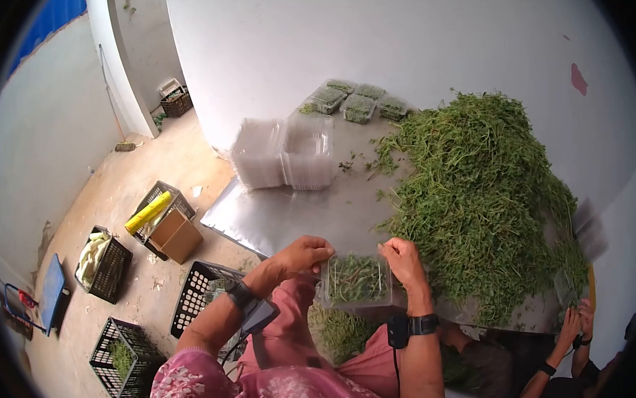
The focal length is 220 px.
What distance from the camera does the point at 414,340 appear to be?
307 mm

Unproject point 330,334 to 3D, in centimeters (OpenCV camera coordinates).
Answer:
(6.2, 70.7, 100.7)

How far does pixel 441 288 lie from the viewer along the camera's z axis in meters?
0.404

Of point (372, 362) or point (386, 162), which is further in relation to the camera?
point (386, 162)

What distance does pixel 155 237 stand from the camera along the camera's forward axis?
3.660ft

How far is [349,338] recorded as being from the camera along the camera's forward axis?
973mm

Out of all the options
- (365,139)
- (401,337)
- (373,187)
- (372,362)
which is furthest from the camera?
(365,139)

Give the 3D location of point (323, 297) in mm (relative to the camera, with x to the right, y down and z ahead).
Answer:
(10, 184, 386)

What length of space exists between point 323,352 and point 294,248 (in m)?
0.911

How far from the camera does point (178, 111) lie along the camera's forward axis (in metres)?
2.310

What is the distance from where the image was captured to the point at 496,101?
46.8 centimetres

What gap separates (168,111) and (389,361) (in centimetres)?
327.2

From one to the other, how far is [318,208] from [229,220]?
228 mm

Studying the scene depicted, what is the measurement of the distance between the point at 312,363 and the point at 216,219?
42.2 centimetres

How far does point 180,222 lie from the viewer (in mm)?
1176

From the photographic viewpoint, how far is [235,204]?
0.548m

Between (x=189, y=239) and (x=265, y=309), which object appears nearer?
(x=265, y=309)

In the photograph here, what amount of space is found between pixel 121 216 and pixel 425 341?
242.0 cm

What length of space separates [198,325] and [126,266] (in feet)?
5.206

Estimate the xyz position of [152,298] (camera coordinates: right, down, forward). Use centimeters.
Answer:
(-115.0, 68.3, 110.1)

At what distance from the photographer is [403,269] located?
1.191 feet

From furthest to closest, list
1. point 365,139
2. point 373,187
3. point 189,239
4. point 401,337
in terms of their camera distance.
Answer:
point 189,239 → point 365,139 → point 373,187 → point 401,337

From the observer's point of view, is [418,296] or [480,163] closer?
[418,296]
